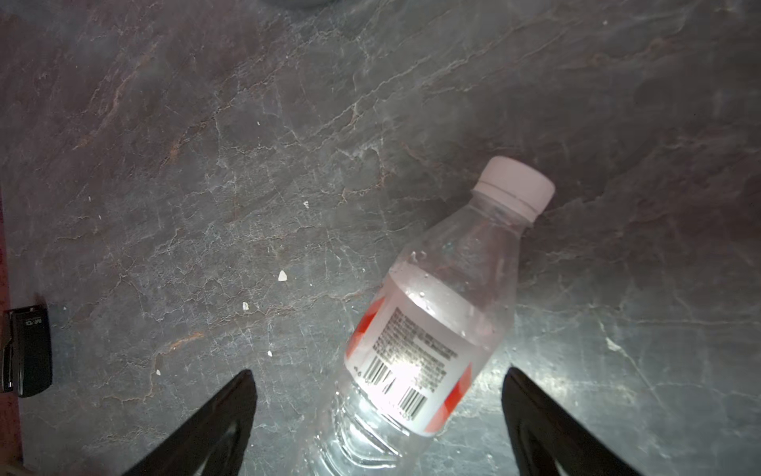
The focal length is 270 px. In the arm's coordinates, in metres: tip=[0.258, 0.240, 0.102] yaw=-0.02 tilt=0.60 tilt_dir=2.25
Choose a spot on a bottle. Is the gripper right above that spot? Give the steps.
Bottle: at (437, 319)
Going straight down, the gripper lands at: (398, 349)
Error right in the image ~ 0.017 m
Error up in the image ~ 0.015 m
Image right, in the arm's axes = (cos(yaw), sin(yaw)) = (cos(-0.02), sin(-0.02)) = (1.000, -0.020)
Image up, in the arm's axes = (-sin(yaw), cos(yaw)) = (0.020, 1.000)
Move = error right * image right + error up * image up = 0.017 * (1.000, -0.020) + 0.015 * (0.020, 1.000) = (0.017, 0.015) m
Target = tip + move = (0.258, 0.240) + (0.017, 0.015) = (0.275, 0.255) m
Length of the move = sqrt(0.017**2 + 0.015**2) = 0.023 m
Lined up (within 0.02 m)? 0.023 >= 0.02, so no
